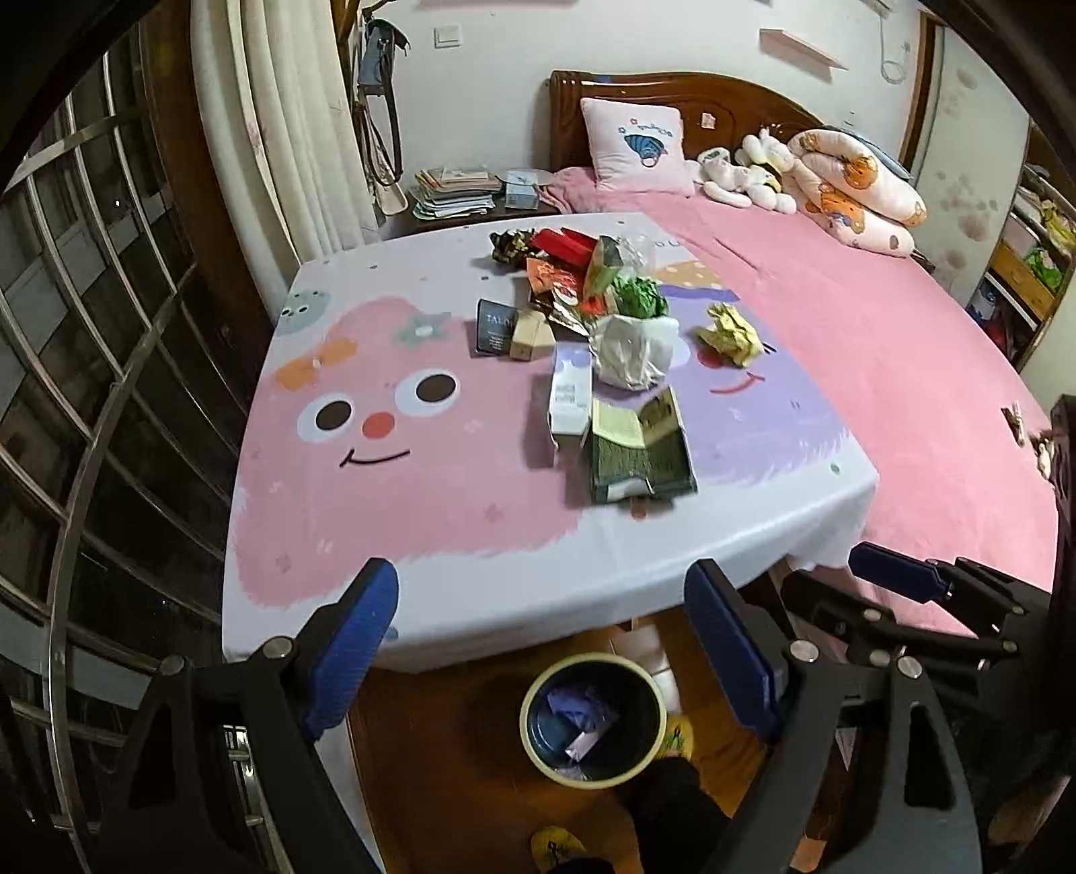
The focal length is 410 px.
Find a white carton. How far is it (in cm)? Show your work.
Location: (570, 397)
Edge pixels: (550, 387), (592, 391)
Size in pixels = sqrt((592 - 550)**2 + (391 - 387)**2) = 42 px
Actual size ~ 3.7 cm
Distance = focal length * actual size / size in pixels = 410 * 3.7 / 42 = 36.1 cm
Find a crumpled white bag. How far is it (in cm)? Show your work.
Location: (632, 350)
Edge pixels: (593, 352), (674, 354)
Size in pixels = sqrt((674 - 593)**2 + (354 - 352)**2) = 81 px
Actual size ~ 7.8 cm
Distance = focal length * actual size / size in pixels = 410 * 7.8 / 81 = 39.5 cm
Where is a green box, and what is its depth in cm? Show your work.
Location: (639, 450)
Edge pixels: (590, 454), (685, 442)
Size in pixels = sqrt((685 - 590)**2 + (454 - 442)**2) = 96 px
Actual size ~ 7.8 cm
Distance = focal length * actual size / size in pixels = 410 * 7.8 / 96 = 33.3 cm
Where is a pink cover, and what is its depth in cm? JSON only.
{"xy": [874, 335], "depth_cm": 74.9}
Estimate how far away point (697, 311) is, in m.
0.497
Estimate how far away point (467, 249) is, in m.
0.601
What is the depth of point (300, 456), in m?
0.361
